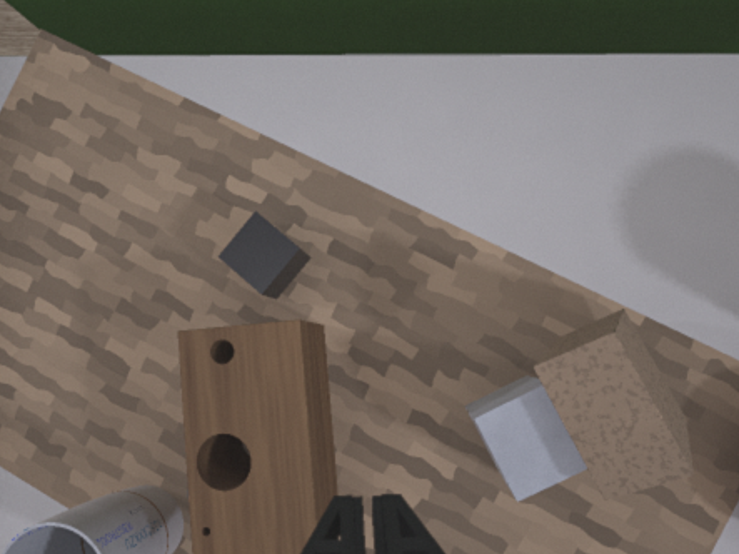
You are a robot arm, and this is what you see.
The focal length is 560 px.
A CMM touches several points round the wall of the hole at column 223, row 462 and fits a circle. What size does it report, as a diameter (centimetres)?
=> 3
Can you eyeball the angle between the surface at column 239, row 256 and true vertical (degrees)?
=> 90
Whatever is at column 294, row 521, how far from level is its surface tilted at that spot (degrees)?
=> 0
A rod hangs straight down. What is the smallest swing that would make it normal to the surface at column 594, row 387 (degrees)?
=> 24
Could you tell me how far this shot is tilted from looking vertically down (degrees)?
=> 9
